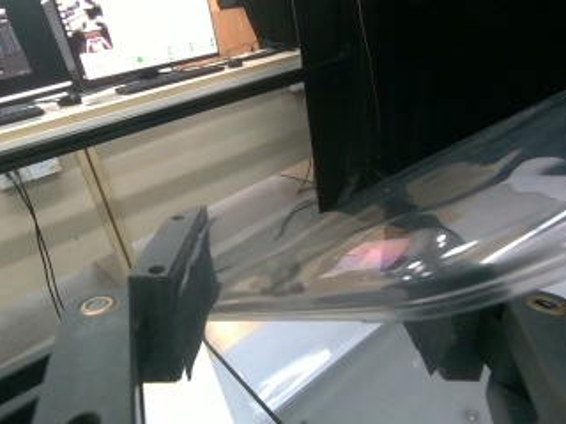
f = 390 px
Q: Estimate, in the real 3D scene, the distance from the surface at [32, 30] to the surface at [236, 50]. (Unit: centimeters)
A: 85.5
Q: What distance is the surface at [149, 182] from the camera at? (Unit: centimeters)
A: 138.1
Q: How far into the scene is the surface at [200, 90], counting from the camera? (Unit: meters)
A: 1.096
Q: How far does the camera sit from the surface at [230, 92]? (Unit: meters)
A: 1.070
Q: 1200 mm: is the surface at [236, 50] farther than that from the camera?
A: Yes.
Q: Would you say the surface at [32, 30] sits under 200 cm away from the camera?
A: Yes.
